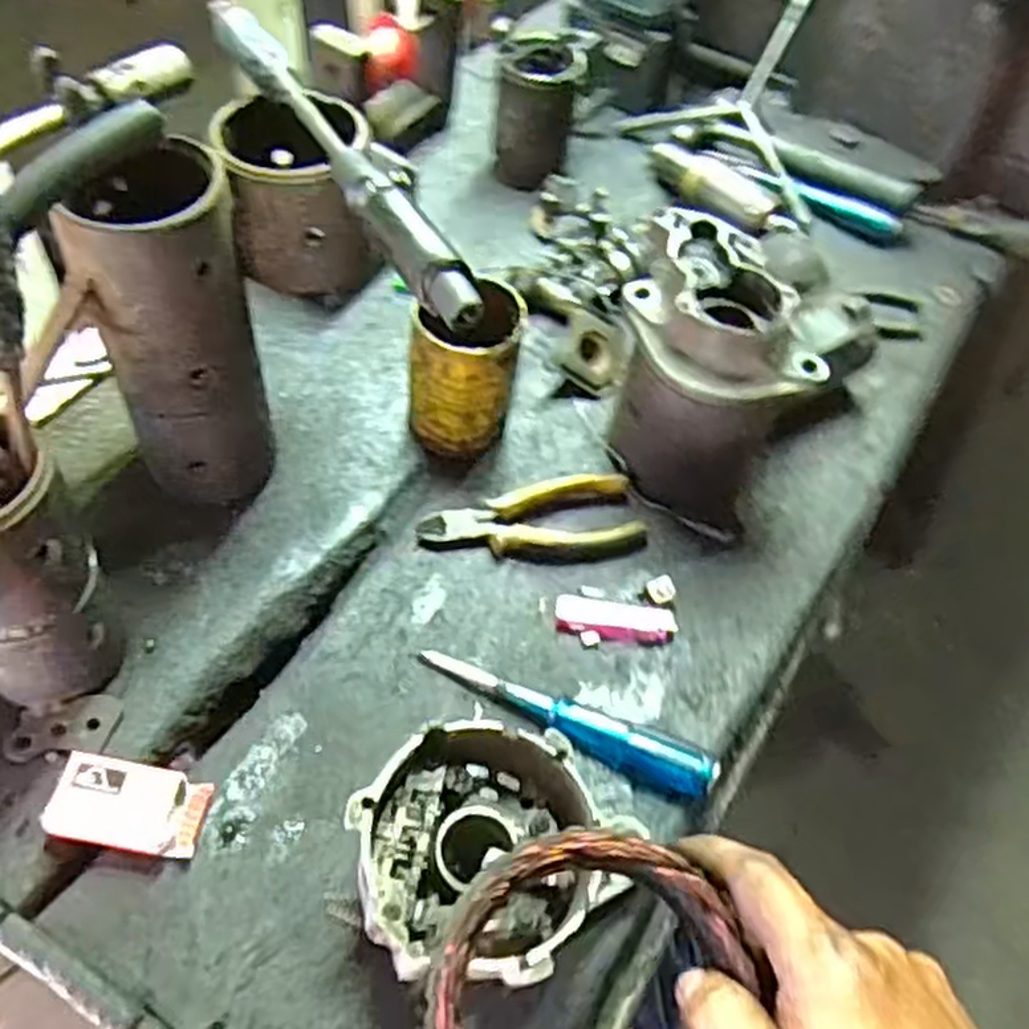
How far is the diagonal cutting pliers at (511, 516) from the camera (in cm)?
65.6
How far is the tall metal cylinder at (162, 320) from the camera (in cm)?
56.9
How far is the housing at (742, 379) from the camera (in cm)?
64.9
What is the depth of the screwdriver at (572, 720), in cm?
57.2
